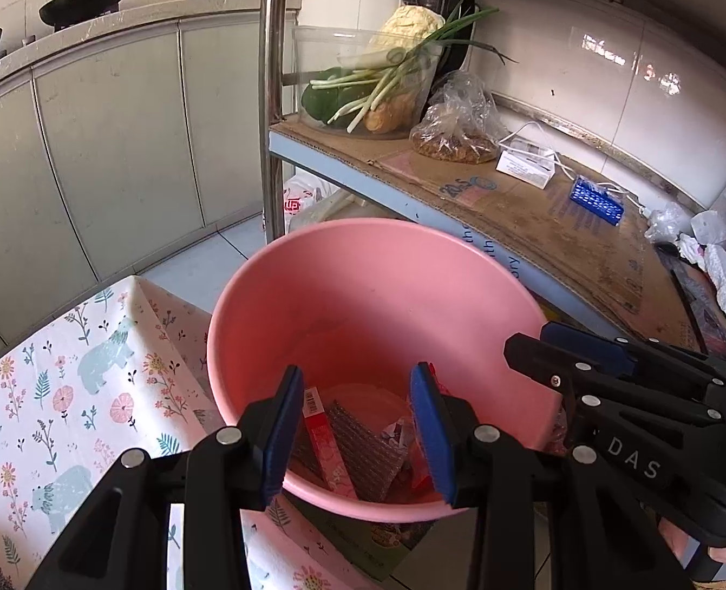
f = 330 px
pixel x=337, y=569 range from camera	6.8 in.
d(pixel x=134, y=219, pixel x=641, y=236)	44.1 in.
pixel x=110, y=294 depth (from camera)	8.5 in.
